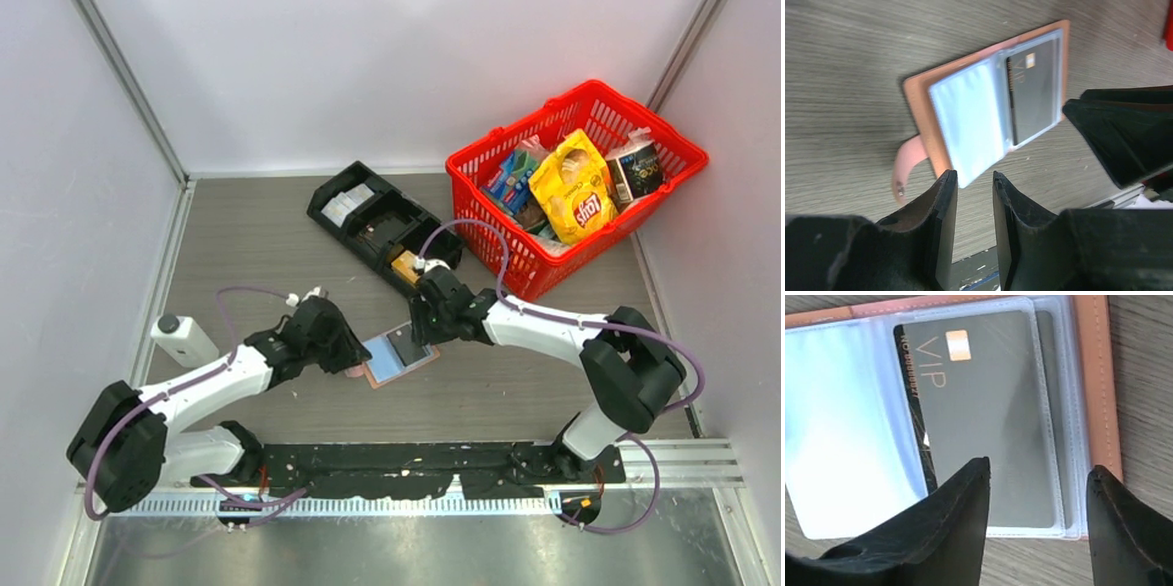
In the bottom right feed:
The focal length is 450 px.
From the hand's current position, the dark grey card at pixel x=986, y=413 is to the left.
